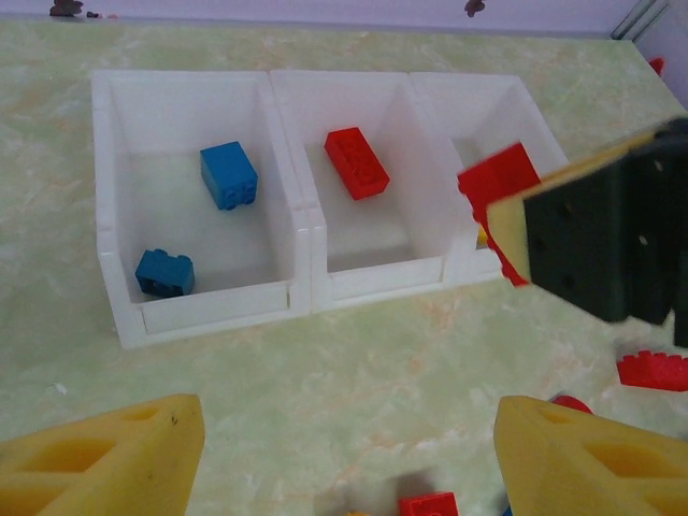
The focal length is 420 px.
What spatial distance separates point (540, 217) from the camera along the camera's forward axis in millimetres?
161

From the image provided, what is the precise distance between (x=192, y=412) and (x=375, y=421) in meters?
0.236

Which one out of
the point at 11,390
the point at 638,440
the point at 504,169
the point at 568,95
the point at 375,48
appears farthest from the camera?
the point at 568,95

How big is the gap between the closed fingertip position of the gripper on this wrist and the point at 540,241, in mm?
109

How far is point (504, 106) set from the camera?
0.410m

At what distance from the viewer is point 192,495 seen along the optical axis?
25.4 cm

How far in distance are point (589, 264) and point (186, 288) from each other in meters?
0.239

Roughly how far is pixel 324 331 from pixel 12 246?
228mm

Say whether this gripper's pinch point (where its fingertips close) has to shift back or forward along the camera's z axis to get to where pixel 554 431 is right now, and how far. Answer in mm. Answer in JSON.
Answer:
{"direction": "back", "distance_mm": 24}

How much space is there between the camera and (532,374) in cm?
35.0

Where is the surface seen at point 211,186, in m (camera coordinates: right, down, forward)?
(-0.106, -0.057, 0.336)

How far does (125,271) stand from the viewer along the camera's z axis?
0.798 feet

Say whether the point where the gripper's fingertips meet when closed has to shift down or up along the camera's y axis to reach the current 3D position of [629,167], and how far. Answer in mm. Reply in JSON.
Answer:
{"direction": "up", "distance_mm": 59}

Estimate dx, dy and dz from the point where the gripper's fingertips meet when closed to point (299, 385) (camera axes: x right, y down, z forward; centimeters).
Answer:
(-3.3, 6.1, 20.4)

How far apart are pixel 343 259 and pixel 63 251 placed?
207 millimetres

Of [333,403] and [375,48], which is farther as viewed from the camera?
[375,48]

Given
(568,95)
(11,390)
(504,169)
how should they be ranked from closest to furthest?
1. (504,169)
2. (11,390)
3. (568,95)

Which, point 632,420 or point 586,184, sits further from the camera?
point 632,420

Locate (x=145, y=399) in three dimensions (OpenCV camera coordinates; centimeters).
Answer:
(-12.8, 9.2, 27.1)

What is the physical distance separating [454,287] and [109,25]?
415mm

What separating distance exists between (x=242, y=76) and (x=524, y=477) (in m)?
0.312

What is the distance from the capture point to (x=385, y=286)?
312 mm

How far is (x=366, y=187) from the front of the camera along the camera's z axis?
1.202 ft

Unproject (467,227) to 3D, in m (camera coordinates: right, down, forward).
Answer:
(0.092, -0.023, 0.315)

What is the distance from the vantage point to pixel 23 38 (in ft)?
1.234

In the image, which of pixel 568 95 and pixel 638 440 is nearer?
pixel 638 440

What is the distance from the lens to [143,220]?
12.75 inches
